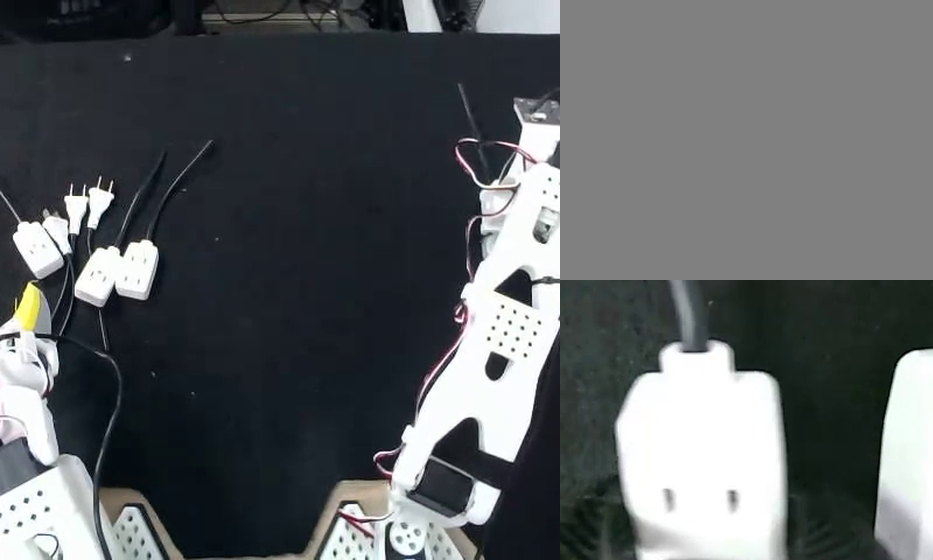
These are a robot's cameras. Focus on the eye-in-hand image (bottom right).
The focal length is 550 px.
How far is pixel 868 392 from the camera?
0.134 metres

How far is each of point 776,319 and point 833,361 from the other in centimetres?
1.7

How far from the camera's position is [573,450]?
0.125m

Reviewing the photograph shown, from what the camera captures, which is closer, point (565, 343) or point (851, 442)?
point (565, 343)

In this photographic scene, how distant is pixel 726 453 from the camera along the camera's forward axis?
10.7 centimetres

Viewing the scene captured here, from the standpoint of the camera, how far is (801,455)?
0.139m

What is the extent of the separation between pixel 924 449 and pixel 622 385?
6.6cm

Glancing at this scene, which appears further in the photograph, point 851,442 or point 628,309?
point 851,442

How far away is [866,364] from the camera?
0.431 feet

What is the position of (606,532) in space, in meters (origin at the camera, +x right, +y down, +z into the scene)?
(-0.028, 0.022, 0.108)

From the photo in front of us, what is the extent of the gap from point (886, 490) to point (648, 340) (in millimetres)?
65

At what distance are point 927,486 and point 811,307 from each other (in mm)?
46

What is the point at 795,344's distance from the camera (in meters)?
0.128

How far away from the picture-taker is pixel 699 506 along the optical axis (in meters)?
0.111

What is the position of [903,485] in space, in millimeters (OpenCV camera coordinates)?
(35, 15, 126)

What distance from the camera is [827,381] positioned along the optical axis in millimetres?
132

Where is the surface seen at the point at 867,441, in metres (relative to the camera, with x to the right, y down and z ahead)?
(0.030, 0.005, 0.139)

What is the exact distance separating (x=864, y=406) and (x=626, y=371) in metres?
0.058

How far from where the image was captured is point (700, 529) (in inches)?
4.45

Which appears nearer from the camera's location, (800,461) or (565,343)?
(565,343)

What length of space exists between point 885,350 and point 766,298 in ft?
0.101
